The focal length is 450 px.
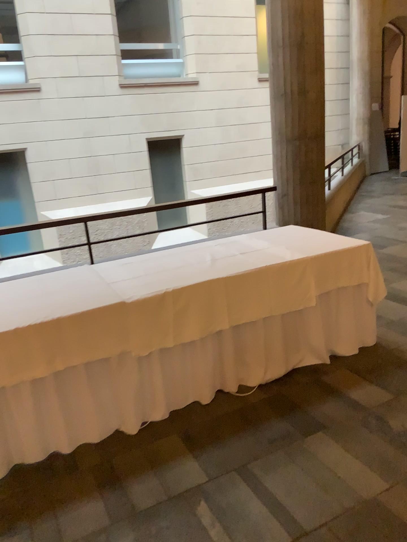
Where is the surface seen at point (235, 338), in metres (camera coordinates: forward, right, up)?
(2.68, 0.20, -0.44)

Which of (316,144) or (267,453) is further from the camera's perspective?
(316,144)

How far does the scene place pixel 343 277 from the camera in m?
2.93

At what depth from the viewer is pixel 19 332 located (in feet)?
6.89

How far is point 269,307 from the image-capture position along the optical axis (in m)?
2.70

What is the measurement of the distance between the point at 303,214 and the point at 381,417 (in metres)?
2.59

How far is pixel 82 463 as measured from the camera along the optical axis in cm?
223

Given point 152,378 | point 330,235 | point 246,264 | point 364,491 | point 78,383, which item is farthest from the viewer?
point 330,235

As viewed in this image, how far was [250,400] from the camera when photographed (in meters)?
2.63

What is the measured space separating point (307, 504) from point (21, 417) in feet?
4.52

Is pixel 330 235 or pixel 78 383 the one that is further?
pixel 330 235

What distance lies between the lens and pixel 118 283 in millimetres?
2557

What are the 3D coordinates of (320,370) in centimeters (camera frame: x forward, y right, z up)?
(289, 76, -68)

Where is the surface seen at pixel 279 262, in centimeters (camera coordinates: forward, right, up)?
(271, 47, 2)

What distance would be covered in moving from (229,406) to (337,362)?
2.84 feet

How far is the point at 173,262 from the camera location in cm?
289

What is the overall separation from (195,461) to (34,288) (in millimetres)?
1323

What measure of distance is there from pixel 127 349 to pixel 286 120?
307 cm

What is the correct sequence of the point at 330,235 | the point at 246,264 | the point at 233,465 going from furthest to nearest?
the point at 330,235 > the point at 246,264 > the point at 233,465

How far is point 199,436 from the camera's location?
2350mm

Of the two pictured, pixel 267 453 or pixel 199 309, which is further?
pixel 199 309

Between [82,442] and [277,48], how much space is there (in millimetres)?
3785

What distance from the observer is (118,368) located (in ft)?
7.82
